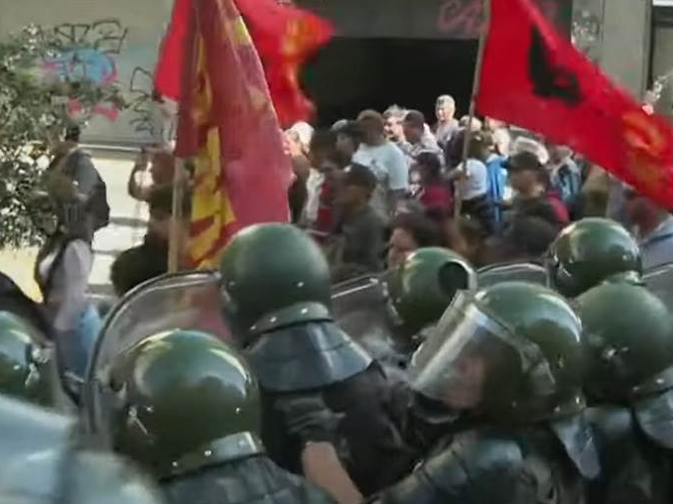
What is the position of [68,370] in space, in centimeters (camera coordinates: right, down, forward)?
(-88, 39, 550)

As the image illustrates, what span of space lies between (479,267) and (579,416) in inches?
114

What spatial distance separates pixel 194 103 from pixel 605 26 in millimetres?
13710

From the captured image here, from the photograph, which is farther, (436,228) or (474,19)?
(474,19)

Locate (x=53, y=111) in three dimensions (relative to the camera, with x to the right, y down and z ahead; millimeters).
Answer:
(-1383, -685, 8193)

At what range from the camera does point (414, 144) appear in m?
13.6

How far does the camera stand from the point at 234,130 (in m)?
6.36

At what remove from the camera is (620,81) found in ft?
63.2

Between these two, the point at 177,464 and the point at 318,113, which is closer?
the point at 177,464

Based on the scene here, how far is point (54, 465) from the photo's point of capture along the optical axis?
6.81 ft

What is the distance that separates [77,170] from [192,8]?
8.82 feet

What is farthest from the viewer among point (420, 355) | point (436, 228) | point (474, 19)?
point (474, 19)

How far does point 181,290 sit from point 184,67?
234 centimetres

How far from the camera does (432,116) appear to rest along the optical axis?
21.3 meters

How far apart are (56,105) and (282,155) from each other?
2195mm

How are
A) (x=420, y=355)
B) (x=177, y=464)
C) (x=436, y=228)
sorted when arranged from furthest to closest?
(x=436, y=228), (x=420, y=355), (x=177, y=464)

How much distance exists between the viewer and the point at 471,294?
382 cm

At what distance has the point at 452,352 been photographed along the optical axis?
144 inches

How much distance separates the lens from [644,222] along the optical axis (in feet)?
24.3

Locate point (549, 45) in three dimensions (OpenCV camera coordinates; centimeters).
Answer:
(95, -92, 744)

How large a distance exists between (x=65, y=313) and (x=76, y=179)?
2.18m

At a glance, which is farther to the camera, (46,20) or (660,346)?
(46,20)

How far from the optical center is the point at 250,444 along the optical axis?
3194mm
